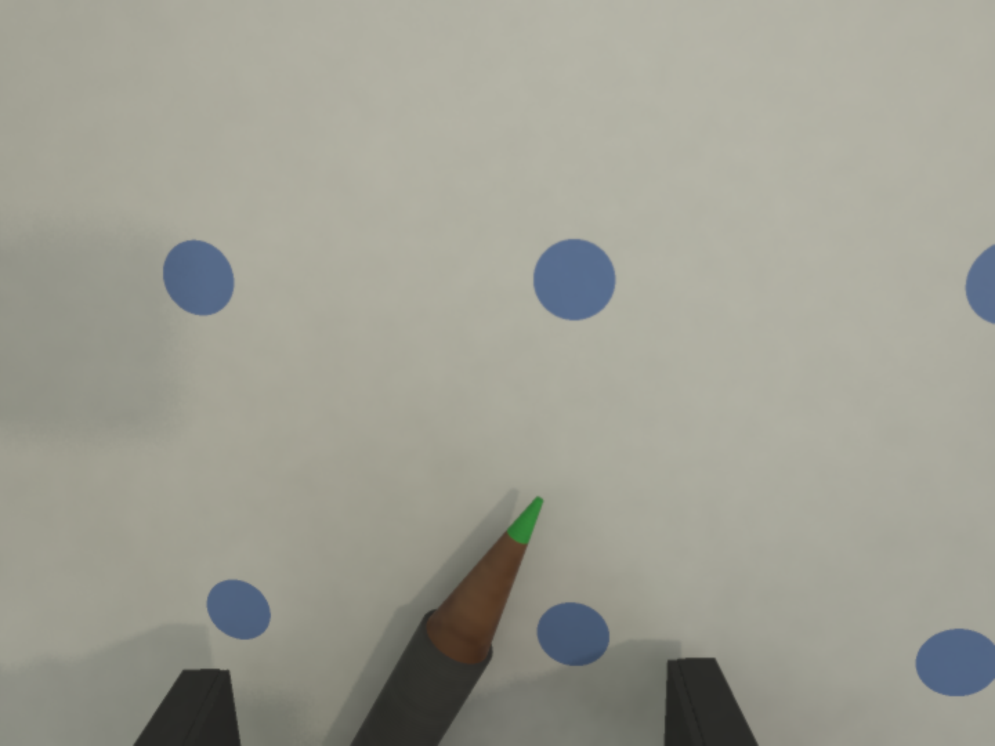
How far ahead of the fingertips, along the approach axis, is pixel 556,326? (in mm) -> 12
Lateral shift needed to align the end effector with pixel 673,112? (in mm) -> right: 30
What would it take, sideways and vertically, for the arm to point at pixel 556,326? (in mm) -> right: 16; up: 60
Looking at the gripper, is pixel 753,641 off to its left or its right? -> right
